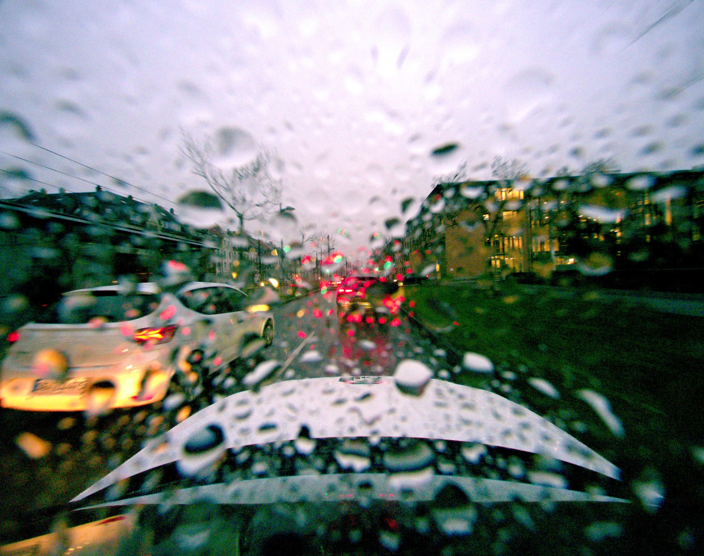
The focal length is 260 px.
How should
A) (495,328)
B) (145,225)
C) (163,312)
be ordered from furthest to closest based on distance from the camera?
(145,225), (495,328), (163,312)

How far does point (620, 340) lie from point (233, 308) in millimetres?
6598

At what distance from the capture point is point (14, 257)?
3.94 metres

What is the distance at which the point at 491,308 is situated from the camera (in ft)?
30.0

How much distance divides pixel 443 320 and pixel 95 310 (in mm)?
6969

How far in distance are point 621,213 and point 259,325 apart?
25225 millimetres

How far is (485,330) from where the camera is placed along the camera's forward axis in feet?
19.6

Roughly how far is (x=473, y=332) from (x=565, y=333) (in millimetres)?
1708

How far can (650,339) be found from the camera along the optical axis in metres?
4.55

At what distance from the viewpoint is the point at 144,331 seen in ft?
8.29

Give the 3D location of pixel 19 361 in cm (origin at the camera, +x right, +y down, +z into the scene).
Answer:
(-261, 65, 204)

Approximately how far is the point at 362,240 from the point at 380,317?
250cm

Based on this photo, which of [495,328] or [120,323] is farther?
[495,328]

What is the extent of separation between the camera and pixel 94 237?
16.7 ft

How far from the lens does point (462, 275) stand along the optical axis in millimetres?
38379

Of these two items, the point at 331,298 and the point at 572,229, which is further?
the point at 572,229

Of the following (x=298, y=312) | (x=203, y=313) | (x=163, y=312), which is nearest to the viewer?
(x=163, y=312)

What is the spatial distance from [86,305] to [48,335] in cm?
33

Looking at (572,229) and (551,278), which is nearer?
(551,278)

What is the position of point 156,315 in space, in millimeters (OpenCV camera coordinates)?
(-2054, 392, 2703)

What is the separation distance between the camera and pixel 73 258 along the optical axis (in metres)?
4.78

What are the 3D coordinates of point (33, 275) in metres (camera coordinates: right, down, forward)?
(-6.26, -0.02, 5.09)

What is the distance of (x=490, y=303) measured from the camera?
1018 cm
